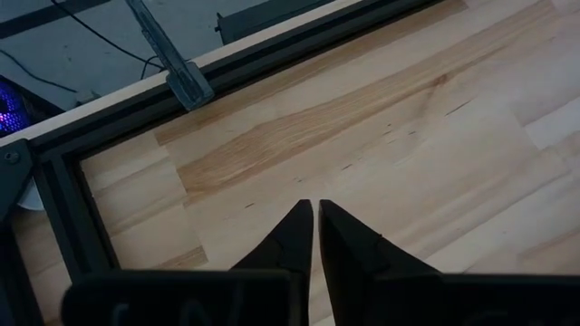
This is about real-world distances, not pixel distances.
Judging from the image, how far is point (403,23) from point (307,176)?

6.2 inches

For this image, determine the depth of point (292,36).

8.7 inches

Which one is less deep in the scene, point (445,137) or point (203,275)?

point (203,275)

